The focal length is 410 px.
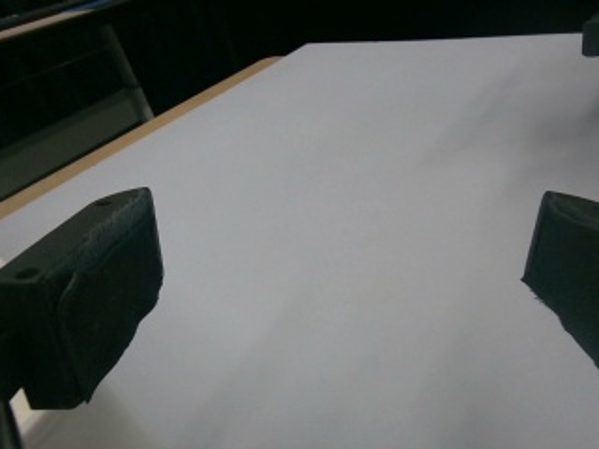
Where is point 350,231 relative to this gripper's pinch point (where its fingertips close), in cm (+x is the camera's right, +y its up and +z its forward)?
(2.0, -0.2, 15.4)

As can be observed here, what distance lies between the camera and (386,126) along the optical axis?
0.38 meters

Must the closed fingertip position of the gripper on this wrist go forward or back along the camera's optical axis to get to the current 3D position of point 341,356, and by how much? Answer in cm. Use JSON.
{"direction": "forward", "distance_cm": 8.1}

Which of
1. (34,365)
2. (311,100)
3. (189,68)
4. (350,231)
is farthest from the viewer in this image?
(189,68)

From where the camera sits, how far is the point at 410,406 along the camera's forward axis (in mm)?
165

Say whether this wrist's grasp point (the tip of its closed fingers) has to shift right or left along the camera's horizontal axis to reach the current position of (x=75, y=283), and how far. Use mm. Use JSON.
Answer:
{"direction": "left", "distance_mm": 51}

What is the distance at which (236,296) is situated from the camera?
0.785 feet

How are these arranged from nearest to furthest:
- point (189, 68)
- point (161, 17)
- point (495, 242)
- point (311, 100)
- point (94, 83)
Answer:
point (495, 242)
point (311, 100)
point (94, 83)
point (161, 17)
point (189, 68)

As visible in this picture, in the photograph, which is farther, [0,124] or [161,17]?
[161,17]

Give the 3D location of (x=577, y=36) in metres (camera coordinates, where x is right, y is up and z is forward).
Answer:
(0.323, 0.218, 0.456)

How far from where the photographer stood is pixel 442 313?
0.651ft

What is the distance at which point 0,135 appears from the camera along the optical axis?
5.319 ft

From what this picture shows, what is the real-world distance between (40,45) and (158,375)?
113.4 centimetres

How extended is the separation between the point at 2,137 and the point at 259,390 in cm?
188.5

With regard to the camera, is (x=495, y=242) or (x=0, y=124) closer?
(x=495, y=242)

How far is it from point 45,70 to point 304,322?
1.89 m

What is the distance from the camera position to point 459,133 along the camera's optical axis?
0.34m

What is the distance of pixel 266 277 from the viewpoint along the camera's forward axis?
0.812 ft

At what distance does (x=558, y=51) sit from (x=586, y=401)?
419 mm

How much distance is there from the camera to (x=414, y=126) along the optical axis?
36.4cm

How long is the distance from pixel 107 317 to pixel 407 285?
0.17m

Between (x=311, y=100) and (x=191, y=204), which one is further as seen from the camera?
(x=311, y=100)

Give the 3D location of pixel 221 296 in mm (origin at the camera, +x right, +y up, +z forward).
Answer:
(-46, -43, 242)

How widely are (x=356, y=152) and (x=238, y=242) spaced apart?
0.13 metres

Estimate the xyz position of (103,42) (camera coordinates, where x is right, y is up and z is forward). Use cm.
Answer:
(-81.9, 76.6, 172.6)

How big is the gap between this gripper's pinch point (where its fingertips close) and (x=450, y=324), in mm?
110

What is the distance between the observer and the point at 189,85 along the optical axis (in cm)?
246.7
